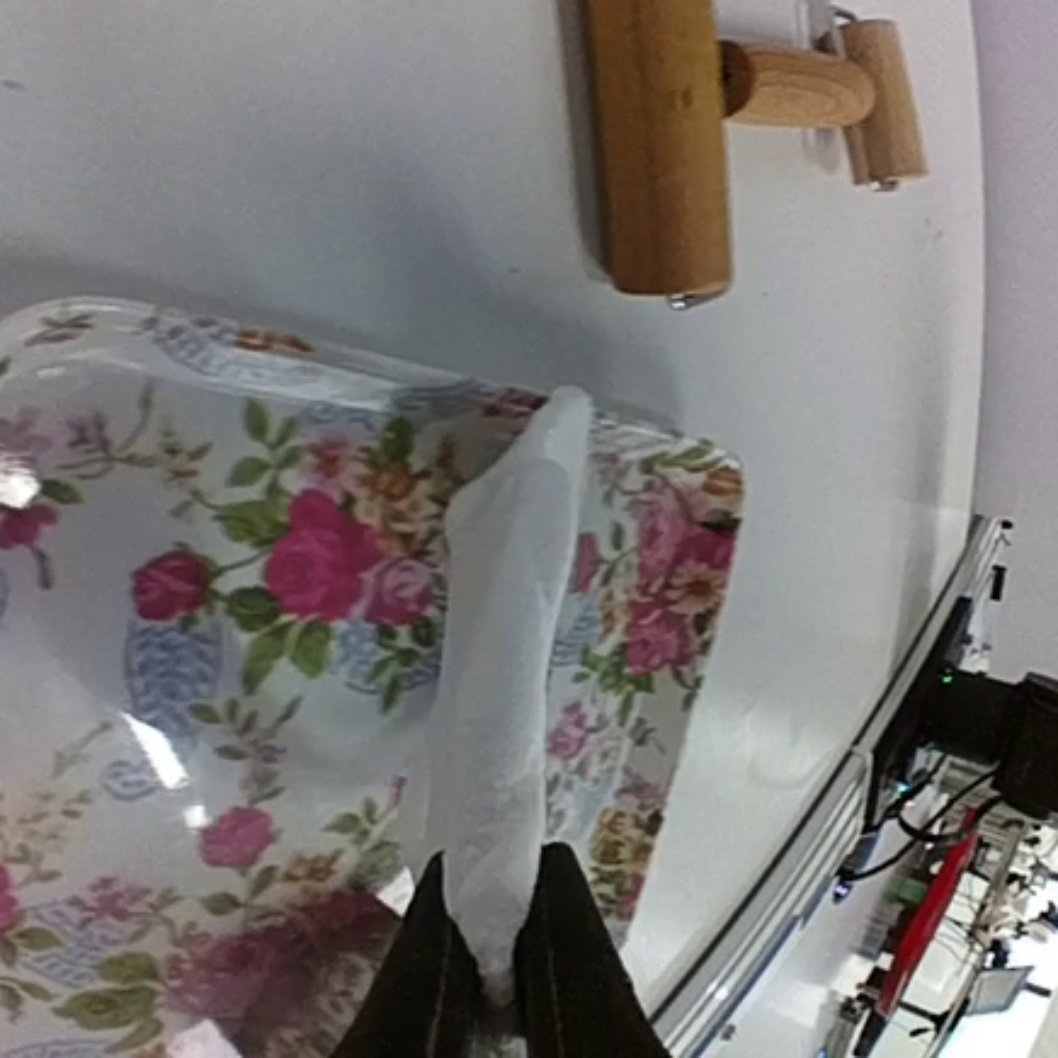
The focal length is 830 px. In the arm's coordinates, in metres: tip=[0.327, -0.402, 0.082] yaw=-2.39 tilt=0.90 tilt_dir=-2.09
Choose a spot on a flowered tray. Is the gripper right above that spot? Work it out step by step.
Flowered tray: at (171, 639)
Going straight down, the gripper lands at: (220, 704)
Gap right in the picture: about -0.008 m
Gap up in the picture: about 0.015 m
Picture right, in the arm's axes = (cos(yaw), sin(yaw)) = (cos(-2.39), sin(-2.39)) = (-0.731, -0.683)
Picture up, in the arm's axes = (-sin(yaw), cos(yaw)) = (0.683, -0.731)
Move = gap right * picture right + gap up * picture up = -0.008 * (-0.731, -0.683) + 0.015 * (0.683, -0.731) = (0.016, -0.006) m
Target = tip + move = (0.327, -0.402) + (0.016, -0.006) = (0.343, -0.408) m
Length of the move = sqrt(0.016^2 + (-0.006)^2) = 0.017 m
Lined up (within 0.02 m)? 0.017 < 0.02, so yes
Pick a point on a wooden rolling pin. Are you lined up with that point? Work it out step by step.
Wooden rolling pin: at (666, 81)
Going straight down, the gripper lands at: (220, 704)
Gap right in the picture: about 0.098 m
Gap up in the picture: about 0.117 m
Picture right, in the arm's axes = (cos(yaw), sin(yaw)) = (cos(-2.39), sin(-2.39)) = (-0.731, -0.683)
Picture up, in the arm's axes = (-sin(yaw), cos(yaw)) = (0.683, -0.731)
Move = gap right * picture right + gap up * picture up = 0.098 * (-0.731, -0.683) + 0.117 * (0.683, -0.731) = (0.008, -0.152) m
Target = tip + move = (0.327, -0.402) + (0.008, -0.152) = (0.335, -0.554) m
Length of the move = sqrt(0.008^2 + (-0.152)^2) = 0.152 m
Lined up (within 0.02 m)? 0.152 >= 0.02, so no
